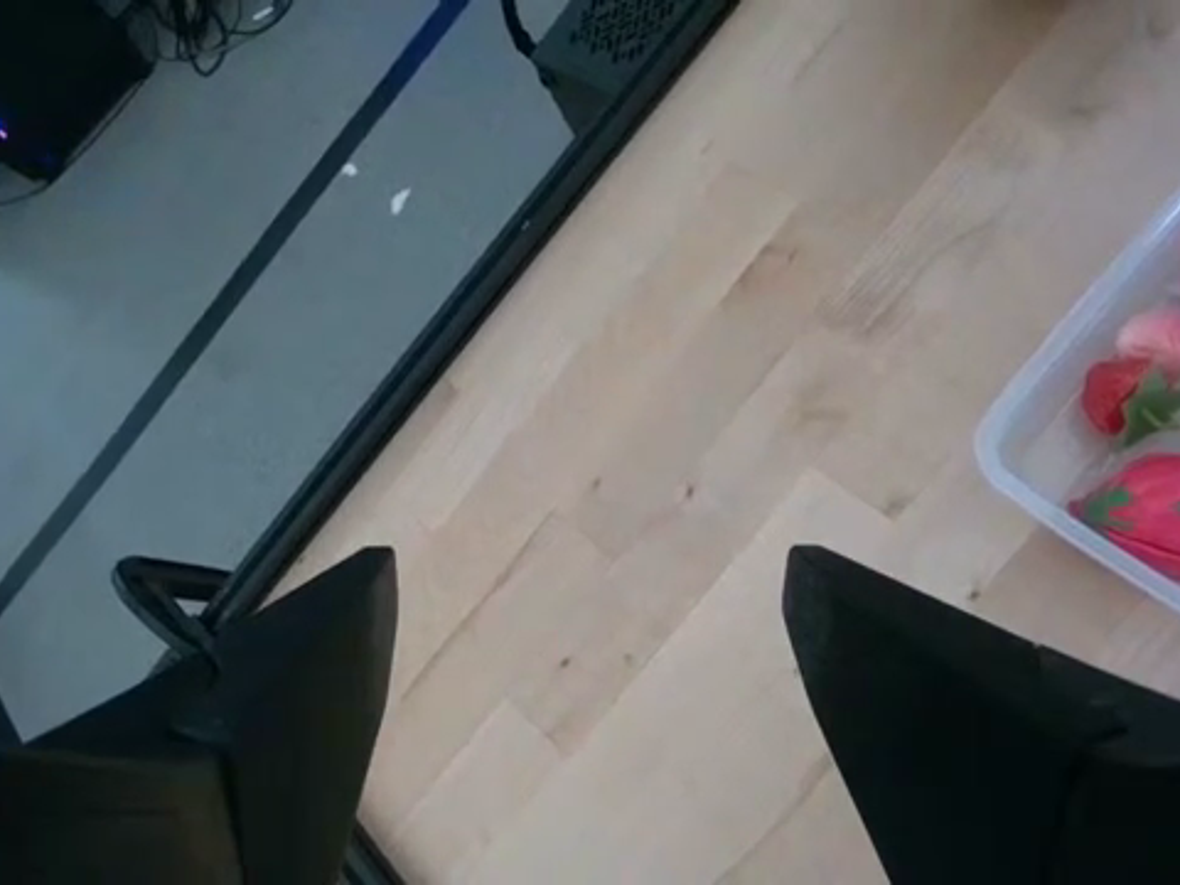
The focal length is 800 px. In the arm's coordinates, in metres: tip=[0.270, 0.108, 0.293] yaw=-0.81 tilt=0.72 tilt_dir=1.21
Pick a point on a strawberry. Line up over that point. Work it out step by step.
Strawberry: at (1134, 401)
Where the gripper would land: (772, 657)
Gap right in the picture ≈ 0.155 m
Gap up in the picture ≈ 0.097 m
Picture right, in the arm's axes = (cos(yaw), sin(yaw)) = (cos(-0.81), sin(-0.81)) = (0.689, -0.724)
Picture up, in the arm's axes = (-sin(yaw), cos(yaw)) = (0.724, 0.689)
Move = gap right * picture right + gap up * picture up = 0.155 * (0.689, -0.724) + 0.097 * (0.724, 0.689) = (0.177, -0.045) m
Goal = tip + move = (0.270, 0.108) + (0.177, -0.045) = (0.447, 0.063) m
Distance to move = sqrt(0.177^2 + (-0.045)^2) = 0.183 m
Lined up before the move (within 0.02 m)? 0.183 >= 0.02, so no
